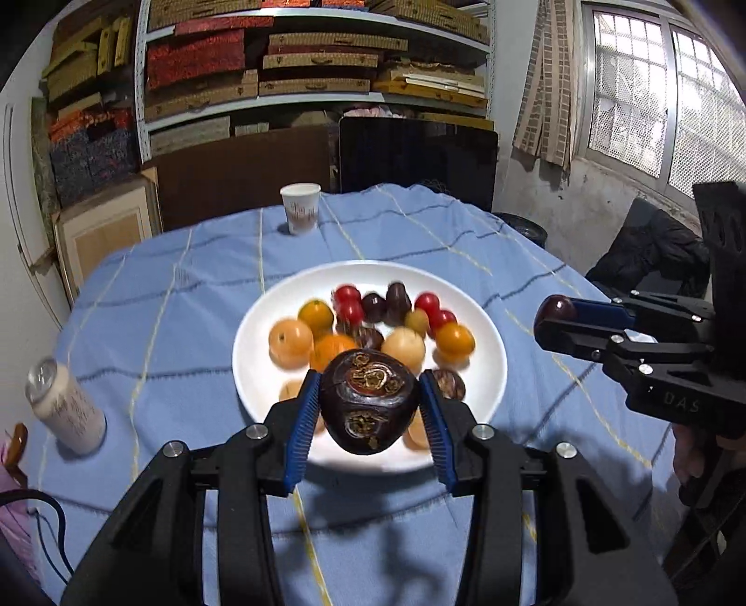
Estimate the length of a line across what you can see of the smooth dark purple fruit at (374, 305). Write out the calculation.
Actual size: about 3.3 cm
Endpoints: (371, 292), (378, 322)
Apparent size = sqrt((378 - 371)^2 + (322 - 292)^2) = 31 px
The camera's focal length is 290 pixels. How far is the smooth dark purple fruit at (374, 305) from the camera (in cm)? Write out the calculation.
Depth = focal length * actual size / apparent size = 290 * 3.3 / 31 = 30.9 cm
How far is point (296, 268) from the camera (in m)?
0.420
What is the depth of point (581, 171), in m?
1.063
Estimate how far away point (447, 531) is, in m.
0.154
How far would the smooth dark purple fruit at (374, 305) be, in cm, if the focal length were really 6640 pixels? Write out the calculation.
Depth = focal length * actual size / apparent size = 6640 * 3.3 / 31 = 706.8 cm
